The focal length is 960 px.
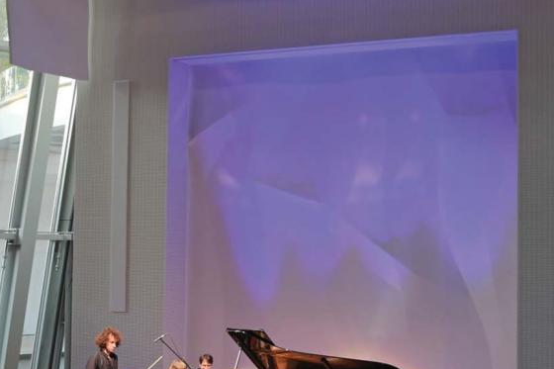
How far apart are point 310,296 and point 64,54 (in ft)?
14.2

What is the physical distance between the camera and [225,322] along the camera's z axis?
40.3 ft

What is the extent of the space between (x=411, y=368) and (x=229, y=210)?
10.1ft

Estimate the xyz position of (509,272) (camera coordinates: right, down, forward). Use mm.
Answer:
(2620, 992, 10824)

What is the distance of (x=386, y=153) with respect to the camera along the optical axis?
11.6m

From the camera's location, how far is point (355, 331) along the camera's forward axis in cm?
1159

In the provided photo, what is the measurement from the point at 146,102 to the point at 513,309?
17.4 feet

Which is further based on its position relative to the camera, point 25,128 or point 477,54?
point 25,128

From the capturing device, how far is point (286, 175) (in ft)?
39.9

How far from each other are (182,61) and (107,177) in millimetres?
1834

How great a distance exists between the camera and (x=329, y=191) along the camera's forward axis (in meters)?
11.9

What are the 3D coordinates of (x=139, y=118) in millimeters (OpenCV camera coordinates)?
(-1792, -865, 12585)

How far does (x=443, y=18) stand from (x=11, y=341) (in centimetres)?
756

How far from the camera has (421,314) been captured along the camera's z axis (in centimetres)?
1123

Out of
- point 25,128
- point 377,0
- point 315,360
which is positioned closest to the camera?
point 315,360

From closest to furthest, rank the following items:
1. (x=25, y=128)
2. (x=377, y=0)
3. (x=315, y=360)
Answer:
(x=315, y=360), (x=377, y=0), (x=25, y=128)

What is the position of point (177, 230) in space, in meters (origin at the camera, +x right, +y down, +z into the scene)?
(-1.29, 0.59, 12.42)

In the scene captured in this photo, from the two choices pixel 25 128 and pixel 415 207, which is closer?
pixel 415 207

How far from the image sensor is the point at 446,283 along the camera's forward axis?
11143mm

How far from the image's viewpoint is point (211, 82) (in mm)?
12673

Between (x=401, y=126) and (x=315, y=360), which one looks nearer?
(x=315, y=360)

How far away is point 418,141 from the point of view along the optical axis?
11.5 metres

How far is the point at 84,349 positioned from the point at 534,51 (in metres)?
6.80
